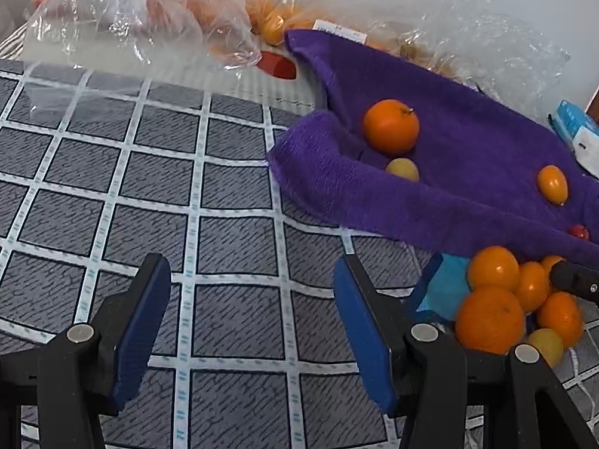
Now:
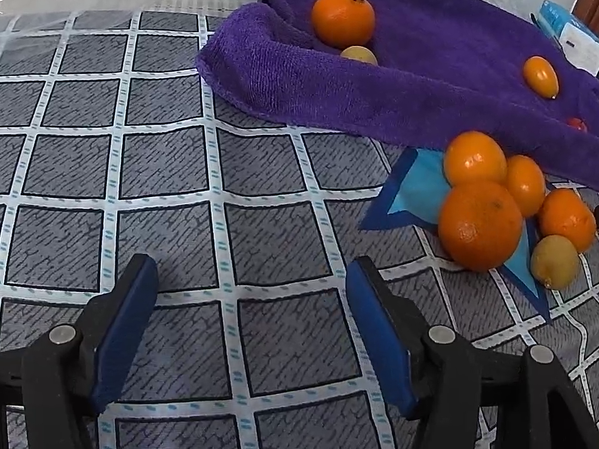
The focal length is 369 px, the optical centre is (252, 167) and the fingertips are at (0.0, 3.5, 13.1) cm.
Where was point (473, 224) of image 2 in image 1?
[485, 324]
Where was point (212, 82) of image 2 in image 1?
[282, 180]
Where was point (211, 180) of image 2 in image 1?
[280, 268]
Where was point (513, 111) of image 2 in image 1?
[526, 226]
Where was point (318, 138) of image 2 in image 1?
[364, 240]
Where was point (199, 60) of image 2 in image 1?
[271, 158]
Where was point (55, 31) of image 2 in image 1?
[129, 97]
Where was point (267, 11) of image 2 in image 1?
[333, 121]
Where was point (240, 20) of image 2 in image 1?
[310, 127]
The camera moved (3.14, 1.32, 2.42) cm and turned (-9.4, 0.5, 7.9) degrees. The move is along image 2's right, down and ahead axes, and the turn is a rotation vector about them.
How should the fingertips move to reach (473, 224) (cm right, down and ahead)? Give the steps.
Match in image 1: (485, 324)
Lens distortion: too large to triangulate
Depth by eye ~ 12.6 cm
Right of the camera ~ 8.8 cm
Down from the camera ~ 2.3 cm
From the fingertips = (right, down, depth) - fingertips = (8.8, 2.3, 12.6) - (0.0, 3.5, 13.1) = (8.8, -1.2, -0.5) cm
Is that point where the fingertips would close? no
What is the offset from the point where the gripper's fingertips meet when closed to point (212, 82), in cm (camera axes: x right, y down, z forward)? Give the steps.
Match in image 1: (282, 180)
Lens distortion: small
With the camera's turn undone = (282, 180) rotated by (9.4, -0.5, -7.9) degrees = (276, 115)
Shift in x = 276 - 212 = 64 px
Pixels from centre = 276 - 252 = 24 px
Depth = (focal length * move right - pixels from centre * move ahead) / shift = (369 * 3.14 - 24 * 2.42) / 64 = (1158.66 - 58.08) / 64 = 1100.58 / 64 = 17.2 cm
Right of the camera = (x - centre x) * depth / focal length = (212 - 252) * 17.2 / 369 = -1.9 cm
Down from the camera = (y - centre y) * depth / focal length = (82 - 167) * 17.2 / 369 = -4.0 cm
From the fingertips = (right, down, depth) - fingertips = (-1.9, -4.0, 17.2) - (0.0, 3.5, 13.1) = (-1.9, -7.5, 4.1) cm
Is that point where the fingertips would close? no
